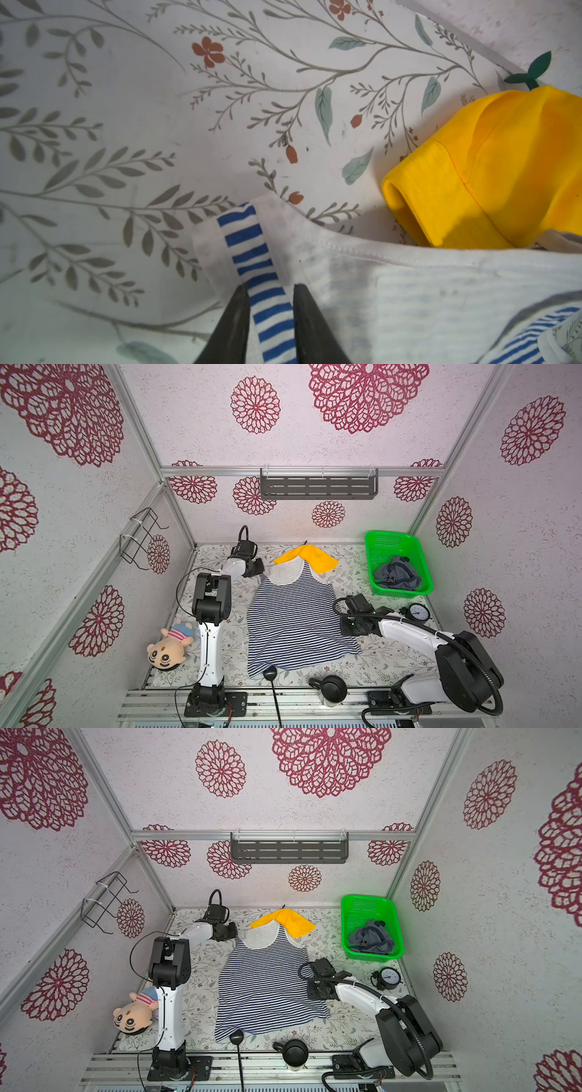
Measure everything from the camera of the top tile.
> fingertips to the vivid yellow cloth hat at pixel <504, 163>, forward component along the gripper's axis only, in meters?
0.062 m
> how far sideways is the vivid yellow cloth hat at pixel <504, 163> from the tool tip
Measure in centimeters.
15.4 cm to the right
